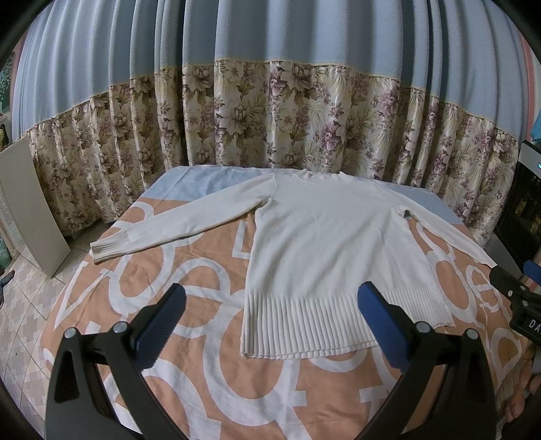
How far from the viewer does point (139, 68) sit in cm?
59.9

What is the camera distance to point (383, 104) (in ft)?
2.05

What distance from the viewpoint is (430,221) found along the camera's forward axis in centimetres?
47.9

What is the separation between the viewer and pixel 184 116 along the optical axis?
29.30 inches

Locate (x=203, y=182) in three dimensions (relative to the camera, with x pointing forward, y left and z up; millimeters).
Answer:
(587, 199, 116)

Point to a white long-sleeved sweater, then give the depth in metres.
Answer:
[324,250], 0.378 metres

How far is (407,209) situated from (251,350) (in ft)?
1.69

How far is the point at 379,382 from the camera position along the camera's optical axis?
177 mm

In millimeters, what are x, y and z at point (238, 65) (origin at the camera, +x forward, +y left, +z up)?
(633, 123, 610)

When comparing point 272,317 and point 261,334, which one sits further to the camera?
point 272,317

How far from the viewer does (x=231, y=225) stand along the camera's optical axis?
438mm

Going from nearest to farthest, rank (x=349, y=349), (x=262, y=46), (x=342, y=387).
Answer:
(x=342, y=387)
(x=349, y=349)
(x=262, y=46)

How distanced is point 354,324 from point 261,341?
0.13m

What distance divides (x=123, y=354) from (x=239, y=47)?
89.8 centimetres

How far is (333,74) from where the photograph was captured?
0.60m

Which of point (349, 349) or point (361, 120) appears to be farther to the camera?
point (361, 120)

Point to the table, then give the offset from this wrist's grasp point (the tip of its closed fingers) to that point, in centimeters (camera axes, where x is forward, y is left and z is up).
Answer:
(210, 372), offset (6.4, 7.2, -14.5)

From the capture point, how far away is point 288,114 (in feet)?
2.49

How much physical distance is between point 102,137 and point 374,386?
57.51 inches
